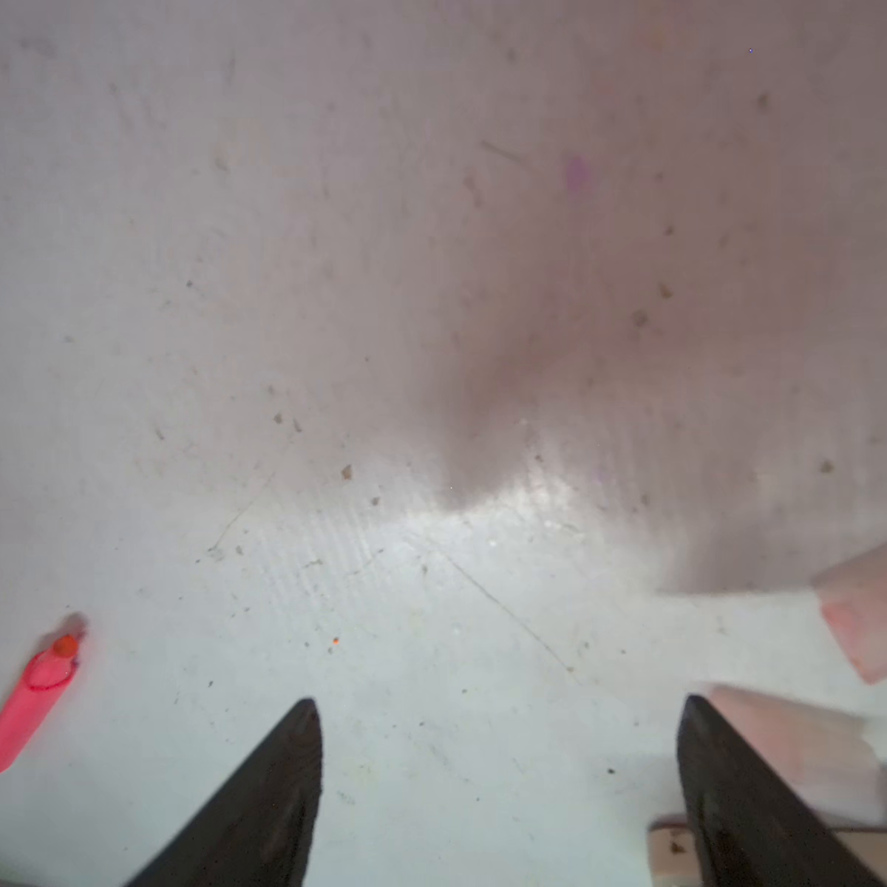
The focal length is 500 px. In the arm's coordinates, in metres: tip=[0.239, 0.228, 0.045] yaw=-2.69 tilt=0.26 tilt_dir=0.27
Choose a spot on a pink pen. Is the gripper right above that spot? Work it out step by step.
Pink pen: pixel (49, 673)
Spot straight below the gripper: (521, 598)
Error right in the image ≈ -0.164 m
Error up in the image ≈ -0.056 m
Image right, in the arm's axes = (cos(yaw), sin(yaw)) = (cos(-2.69), sin(-2.69)) = (-0.900, -0.436)
Image up, in the arm's axes = (-sin(yaw), cos(yaw)) = (0.436, -0.900)
Move = error right × image right + error up × image up = -0.164 × (-0.900, -0.436) + (-0.056) × (0.436, -0.900) = (0.123, 0.122) m
New position = tip + move = (0.239, 0.228) + (0.123, 0.122) = (0.362, 0.350) m
Length of the move = √(0.123² + 0.122²) = 0.173 m
Lined up (within 0.02 m)? 0.173 ≥ 0.02, so no
